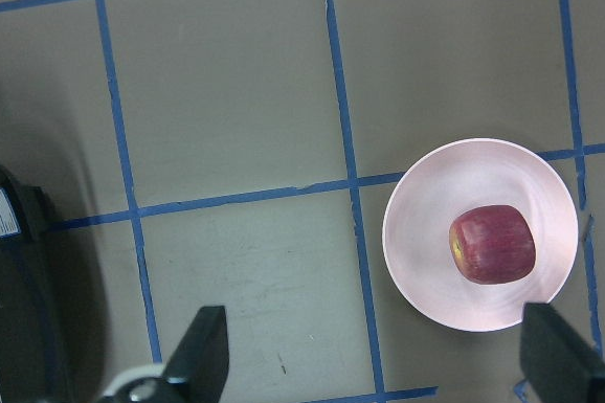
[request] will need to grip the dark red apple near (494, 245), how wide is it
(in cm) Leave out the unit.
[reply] 7.5
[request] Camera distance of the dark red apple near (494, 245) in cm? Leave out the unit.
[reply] 44.3
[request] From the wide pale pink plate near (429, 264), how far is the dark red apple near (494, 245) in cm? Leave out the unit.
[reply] 9.1
